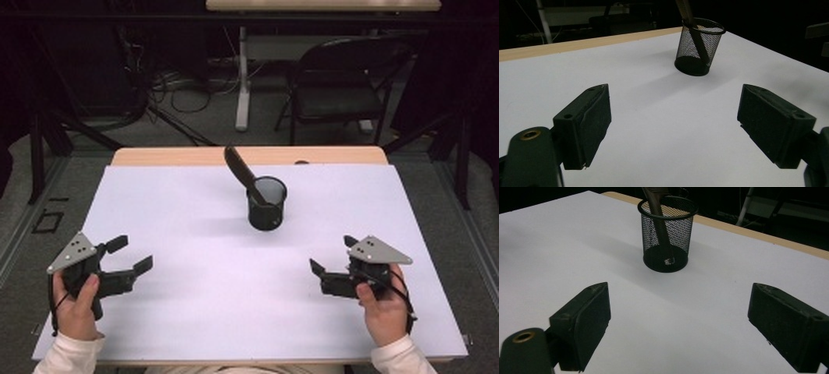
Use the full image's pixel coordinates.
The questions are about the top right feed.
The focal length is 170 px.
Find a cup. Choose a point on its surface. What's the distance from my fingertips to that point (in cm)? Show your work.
Where the fingertips would meet: at (679, 96), depth ≈ 11.2 cm
Cup: at (699, 47), depth ≈ 33.0 cm
Forward = object depth - fingertip depth = 33.0 - 11.2 = 21.8 cm
Right of the fingertips ≈ 5.9 cm
Down from the fingertips ≈ -9.3 cm
Total distance = √(forward² + right² + down²) = √(21.8² + 5.9² + (-9.3)²) = 24.4 cm
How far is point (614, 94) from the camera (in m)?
0.286
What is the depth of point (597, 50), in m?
0.395
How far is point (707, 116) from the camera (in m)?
0.280
